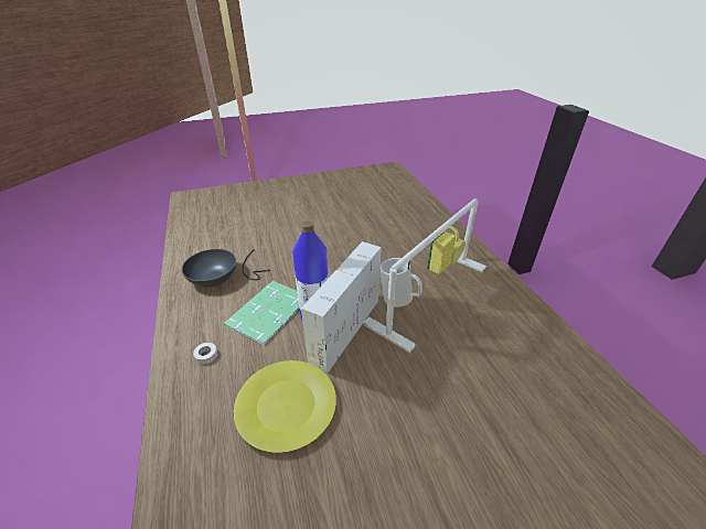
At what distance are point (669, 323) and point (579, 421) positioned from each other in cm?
168.1

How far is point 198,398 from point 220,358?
0.386 ft

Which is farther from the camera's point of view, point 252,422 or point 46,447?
point 46,447

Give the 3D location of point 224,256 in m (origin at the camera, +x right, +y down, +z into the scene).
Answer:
(-0.432, -0.028, 1.277)

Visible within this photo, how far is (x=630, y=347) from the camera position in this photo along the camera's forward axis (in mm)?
1909

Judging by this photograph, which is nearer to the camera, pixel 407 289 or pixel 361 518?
pixel 361 518

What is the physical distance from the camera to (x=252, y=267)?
1.29 m

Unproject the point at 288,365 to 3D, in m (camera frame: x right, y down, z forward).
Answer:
(-0.162, 0.254, 0.956)

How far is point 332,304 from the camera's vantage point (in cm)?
85.6

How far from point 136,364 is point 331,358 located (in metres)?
1.36

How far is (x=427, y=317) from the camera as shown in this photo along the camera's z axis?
3.616 feet

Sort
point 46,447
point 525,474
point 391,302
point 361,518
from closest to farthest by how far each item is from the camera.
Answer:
point 361,518 → point 525,474 → point 391,302 → point 46,447

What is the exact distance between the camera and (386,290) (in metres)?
1.01

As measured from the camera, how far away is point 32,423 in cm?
160.2

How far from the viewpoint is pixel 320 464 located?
2.552 feet

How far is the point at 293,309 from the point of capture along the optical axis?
1.12 m

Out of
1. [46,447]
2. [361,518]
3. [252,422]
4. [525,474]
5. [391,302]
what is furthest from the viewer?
[46,447]

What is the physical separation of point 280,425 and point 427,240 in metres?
0.57

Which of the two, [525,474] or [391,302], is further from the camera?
[391,302]

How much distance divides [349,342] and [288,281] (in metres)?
0.33

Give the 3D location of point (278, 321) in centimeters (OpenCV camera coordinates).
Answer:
(-21.2, 16.2, 108.1)

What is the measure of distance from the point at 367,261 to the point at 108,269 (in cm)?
215.2

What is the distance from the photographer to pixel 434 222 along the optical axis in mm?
1518
